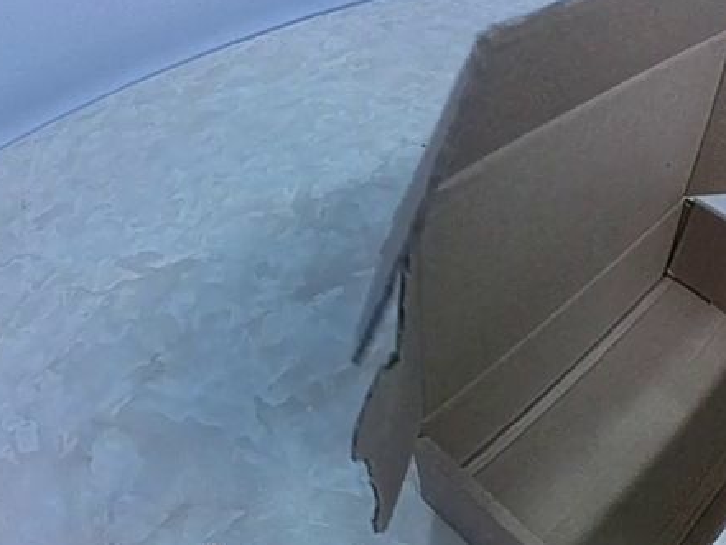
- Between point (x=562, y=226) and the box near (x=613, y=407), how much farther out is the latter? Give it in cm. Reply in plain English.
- 6.3 cm behind.
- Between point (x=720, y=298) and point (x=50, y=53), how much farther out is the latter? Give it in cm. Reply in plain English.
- 15.8 cm behind.
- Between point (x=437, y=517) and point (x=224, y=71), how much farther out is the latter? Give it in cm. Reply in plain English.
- 22.7 cm behind.
